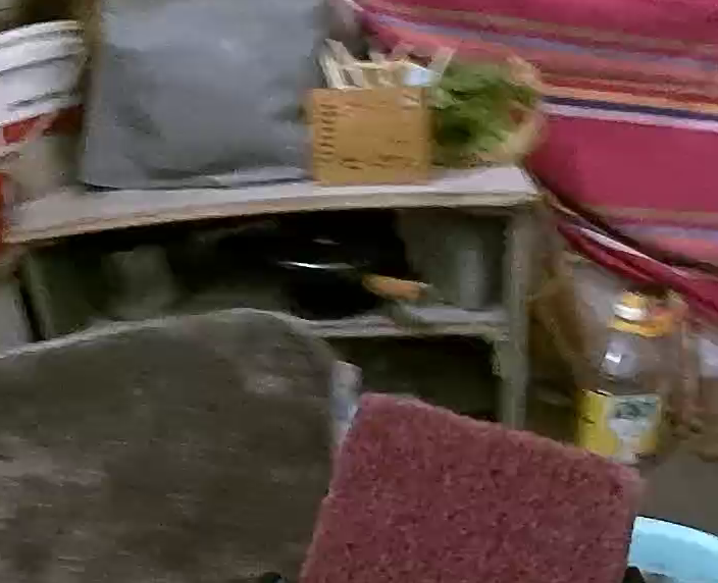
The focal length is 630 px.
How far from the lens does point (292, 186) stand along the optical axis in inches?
33.96

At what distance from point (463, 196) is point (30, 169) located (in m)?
0.792

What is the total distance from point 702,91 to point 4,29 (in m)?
1.312

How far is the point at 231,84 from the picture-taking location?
85.2cm

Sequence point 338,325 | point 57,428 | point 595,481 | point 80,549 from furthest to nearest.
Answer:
point 338,325, point 57,428, point 80,549, point 595,481

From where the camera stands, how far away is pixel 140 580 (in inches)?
10.47

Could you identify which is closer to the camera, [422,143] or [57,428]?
[57,428]

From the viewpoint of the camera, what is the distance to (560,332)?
3.616 feet

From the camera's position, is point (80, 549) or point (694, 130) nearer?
point (80, 549)

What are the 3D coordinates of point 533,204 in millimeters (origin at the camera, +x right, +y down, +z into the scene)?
(215, -114, 763)

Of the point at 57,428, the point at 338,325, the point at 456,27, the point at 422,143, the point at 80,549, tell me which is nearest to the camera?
the point at 80,549

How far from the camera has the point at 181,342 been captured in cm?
51.1

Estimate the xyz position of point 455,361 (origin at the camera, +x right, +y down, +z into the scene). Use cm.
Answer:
(17.0, 12.3, 109.8)

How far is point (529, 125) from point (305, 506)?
819 mm

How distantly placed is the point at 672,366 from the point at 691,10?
69.2cm

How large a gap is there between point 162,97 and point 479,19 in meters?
0.557

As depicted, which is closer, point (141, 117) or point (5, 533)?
point (5, 533)

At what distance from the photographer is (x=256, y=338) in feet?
1.656

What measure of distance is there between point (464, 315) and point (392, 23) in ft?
1.870

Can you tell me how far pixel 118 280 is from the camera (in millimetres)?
989

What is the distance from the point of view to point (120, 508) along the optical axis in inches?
12.61

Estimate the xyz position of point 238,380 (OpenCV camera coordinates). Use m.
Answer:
(-0.087, 0.062, 0.442)

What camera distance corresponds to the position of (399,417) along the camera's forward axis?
0.389 feet
